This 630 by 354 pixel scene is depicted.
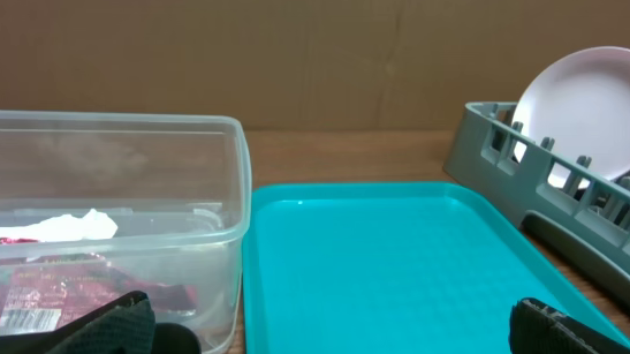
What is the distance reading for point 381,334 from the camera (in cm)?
29.1

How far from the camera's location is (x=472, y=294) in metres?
0.34

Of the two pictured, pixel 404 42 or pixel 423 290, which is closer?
pixel 423 290

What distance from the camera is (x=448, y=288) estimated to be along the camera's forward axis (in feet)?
1.12

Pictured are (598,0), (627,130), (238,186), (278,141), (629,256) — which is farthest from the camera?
(598,0)

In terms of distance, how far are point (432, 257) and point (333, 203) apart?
130 mm

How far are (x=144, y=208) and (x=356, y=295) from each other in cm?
23.3

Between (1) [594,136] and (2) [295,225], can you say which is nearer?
(2) [295,225]

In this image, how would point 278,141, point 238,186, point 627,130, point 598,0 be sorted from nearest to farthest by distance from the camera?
point 238,186 → point 627,130 → point 278,141 → point 598,0

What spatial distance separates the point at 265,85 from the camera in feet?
1.91

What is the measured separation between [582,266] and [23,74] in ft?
2.35

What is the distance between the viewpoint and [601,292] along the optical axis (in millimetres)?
359

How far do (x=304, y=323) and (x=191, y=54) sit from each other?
412 mm

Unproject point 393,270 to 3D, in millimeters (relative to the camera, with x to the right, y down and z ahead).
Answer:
(75, 90, 355)

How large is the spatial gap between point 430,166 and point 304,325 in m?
0.35

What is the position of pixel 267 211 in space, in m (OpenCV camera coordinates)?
(-0.052, 0.038, 0.417)

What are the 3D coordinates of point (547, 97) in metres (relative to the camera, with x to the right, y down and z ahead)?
(0.329, -0.112, 0.509)

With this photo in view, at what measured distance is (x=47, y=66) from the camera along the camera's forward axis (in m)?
0.51

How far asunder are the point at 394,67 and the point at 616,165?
341 millimetres

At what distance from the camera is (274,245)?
371 millimetres

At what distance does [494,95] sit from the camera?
0.69m

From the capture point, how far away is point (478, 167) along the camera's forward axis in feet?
1.63

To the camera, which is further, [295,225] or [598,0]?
[598,0]
